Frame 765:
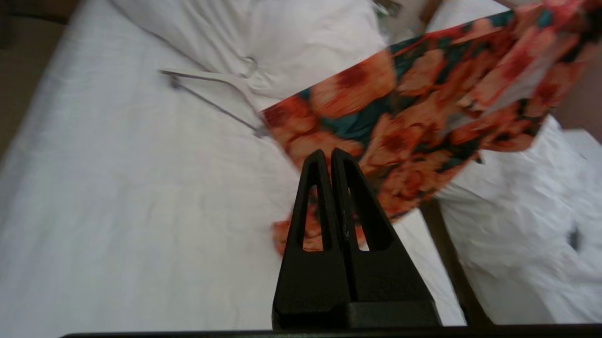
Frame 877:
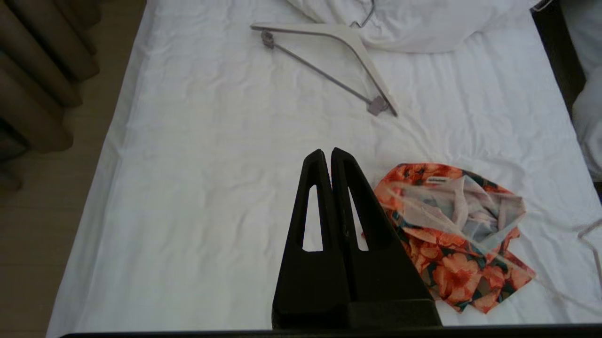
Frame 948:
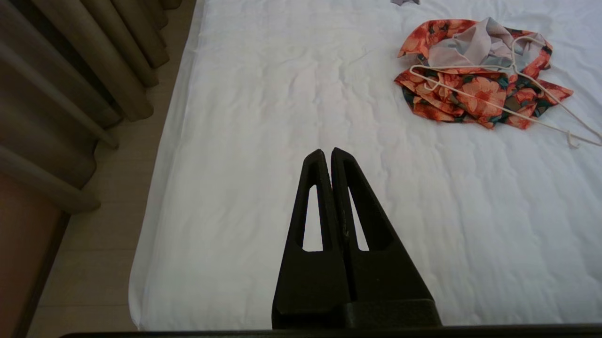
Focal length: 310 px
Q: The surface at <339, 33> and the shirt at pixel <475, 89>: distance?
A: roughly 38.2 cm
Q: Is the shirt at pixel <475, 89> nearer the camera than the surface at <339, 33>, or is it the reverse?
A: the shirt at pixel <475, 89>
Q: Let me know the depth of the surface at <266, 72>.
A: roughly 76.5 cm
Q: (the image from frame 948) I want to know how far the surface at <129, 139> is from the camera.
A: roughly 144.0 cm
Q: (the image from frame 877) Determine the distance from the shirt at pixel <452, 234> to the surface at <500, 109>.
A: roughly 44.6 cm
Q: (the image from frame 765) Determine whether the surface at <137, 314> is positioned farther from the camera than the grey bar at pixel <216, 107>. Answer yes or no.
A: no
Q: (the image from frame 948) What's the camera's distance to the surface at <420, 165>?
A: roughly 61.3 cm
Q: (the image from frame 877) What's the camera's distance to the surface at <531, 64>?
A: roughly 91.3 cm
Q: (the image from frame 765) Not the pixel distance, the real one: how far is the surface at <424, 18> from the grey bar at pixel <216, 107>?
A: roughly 174.8 cm
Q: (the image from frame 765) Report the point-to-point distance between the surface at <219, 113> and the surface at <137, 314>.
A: roughly 64.3 cm
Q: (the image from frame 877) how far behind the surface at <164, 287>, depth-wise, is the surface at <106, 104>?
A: roughly 79.8 cm
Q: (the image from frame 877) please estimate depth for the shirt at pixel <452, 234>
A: roughly 59.0 cm
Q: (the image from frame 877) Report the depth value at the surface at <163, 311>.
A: roughly 53.0 cm
